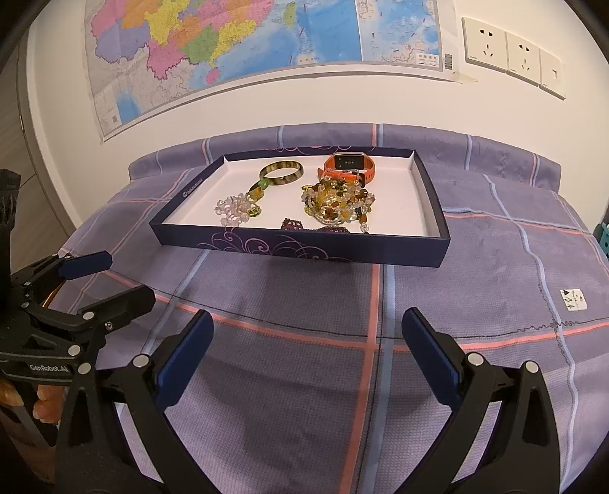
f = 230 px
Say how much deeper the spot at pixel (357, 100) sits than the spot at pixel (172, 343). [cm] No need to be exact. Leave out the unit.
26

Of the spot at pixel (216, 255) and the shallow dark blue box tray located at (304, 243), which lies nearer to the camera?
shallow dark blue box tray located at (304, 243)

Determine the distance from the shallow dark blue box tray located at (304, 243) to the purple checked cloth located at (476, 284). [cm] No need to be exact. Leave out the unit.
15

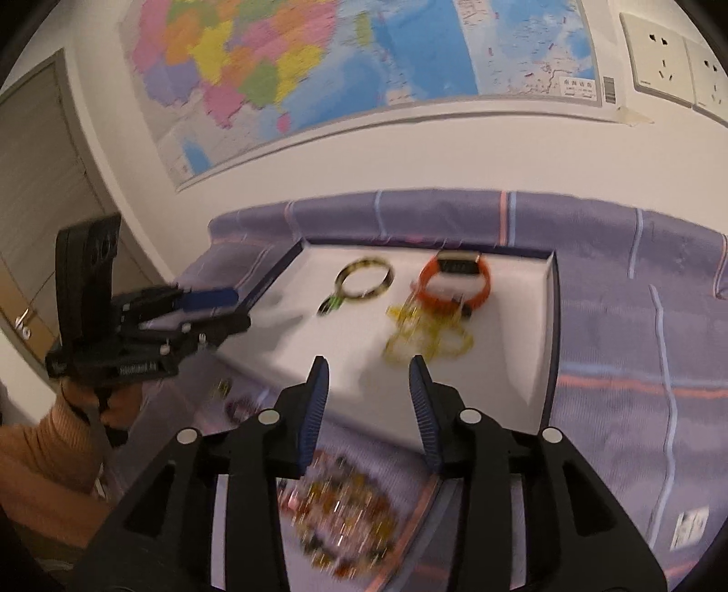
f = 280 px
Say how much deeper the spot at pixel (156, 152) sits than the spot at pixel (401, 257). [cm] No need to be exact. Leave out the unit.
27

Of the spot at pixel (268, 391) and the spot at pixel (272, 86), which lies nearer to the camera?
spot at pixel (268, 391)

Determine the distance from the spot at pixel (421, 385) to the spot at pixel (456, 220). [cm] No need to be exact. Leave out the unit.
26

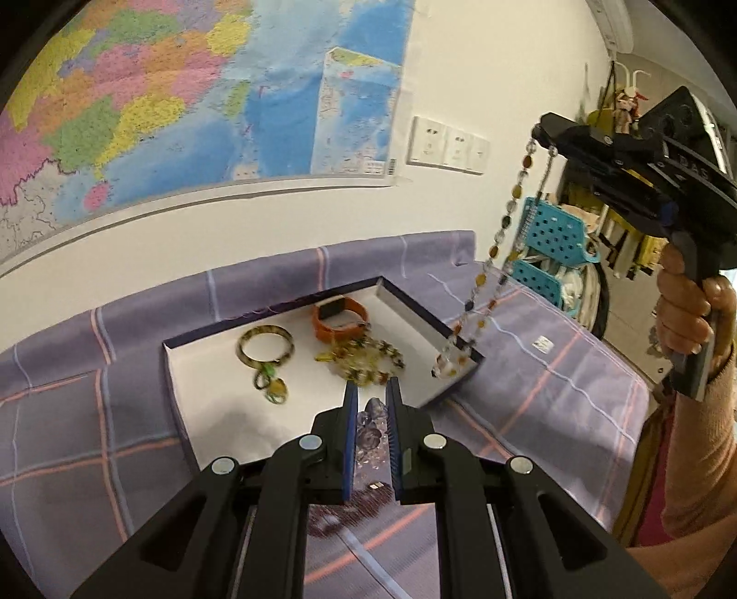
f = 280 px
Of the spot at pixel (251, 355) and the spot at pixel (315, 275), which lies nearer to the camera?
spot at pixel (251, 355)

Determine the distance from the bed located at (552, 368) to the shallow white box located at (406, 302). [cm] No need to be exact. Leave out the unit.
24

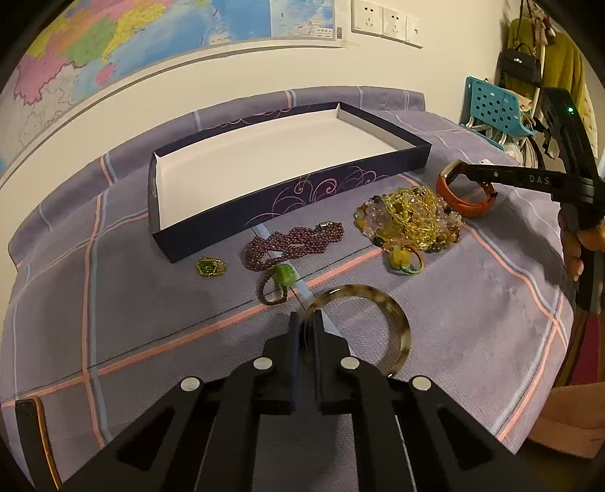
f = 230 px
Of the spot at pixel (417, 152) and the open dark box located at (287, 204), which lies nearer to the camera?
open dark box located at (287, 204)

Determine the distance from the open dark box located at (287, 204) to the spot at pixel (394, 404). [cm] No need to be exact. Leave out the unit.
16

